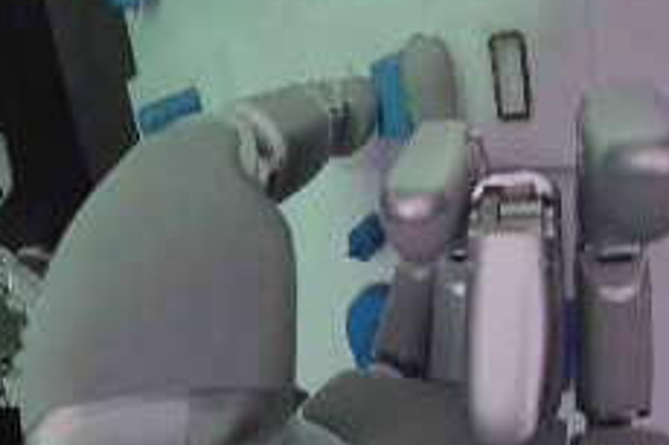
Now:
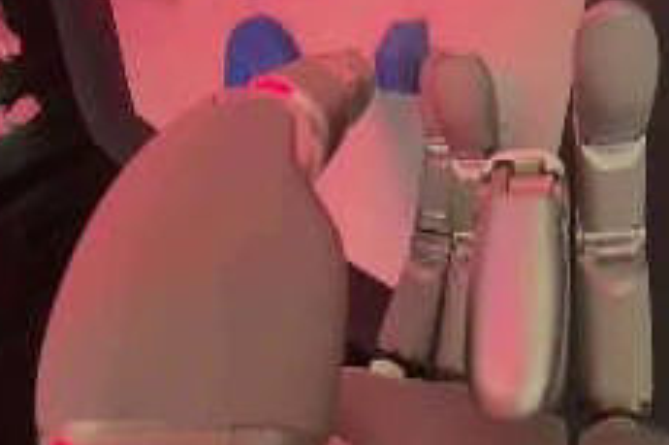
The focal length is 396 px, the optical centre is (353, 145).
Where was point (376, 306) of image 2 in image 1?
out of view
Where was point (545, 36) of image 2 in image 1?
out of view
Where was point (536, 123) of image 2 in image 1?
out of view
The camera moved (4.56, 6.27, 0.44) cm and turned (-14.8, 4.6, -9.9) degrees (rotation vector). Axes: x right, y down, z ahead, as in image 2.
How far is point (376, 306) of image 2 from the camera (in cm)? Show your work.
Same point in image 1: out of view, so can't triangulate
Depth ≈ 23.9 cm
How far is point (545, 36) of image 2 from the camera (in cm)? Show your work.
Same point in image 1: out of view, so can't triangulate
Depth ≈ 12.1 cm
